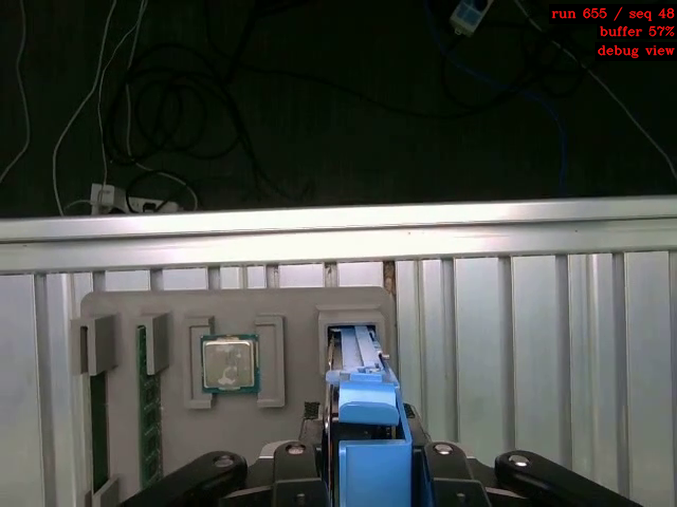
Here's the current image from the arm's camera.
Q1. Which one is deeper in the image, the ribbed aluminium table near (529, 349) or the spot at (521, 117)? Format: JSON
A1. {"value": "spot at (521, 117)"}

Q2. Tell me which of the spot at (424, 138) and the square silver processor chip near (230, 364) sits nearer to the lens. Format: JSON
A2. {"value": "square silver processor chip near (230, 364)"}

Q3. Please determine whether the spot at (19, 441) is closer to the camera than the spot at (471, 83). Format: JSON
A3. {"value": true}

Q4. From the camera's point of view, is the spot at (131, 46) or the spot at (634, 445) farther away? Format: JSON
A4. {"value": "spot at (131, 46)"}

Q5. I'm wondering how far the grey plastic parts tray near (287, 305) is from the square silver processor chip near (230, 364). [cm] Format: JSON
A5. {"value_cm": 5.2}

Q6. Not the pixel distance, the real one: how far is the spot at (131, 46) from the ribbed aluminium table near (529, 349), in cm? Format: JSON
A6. {"value_cm": 125.5}

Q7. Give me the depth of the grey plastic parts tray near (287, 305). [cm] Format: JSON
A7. {"value_cm": 27.8}

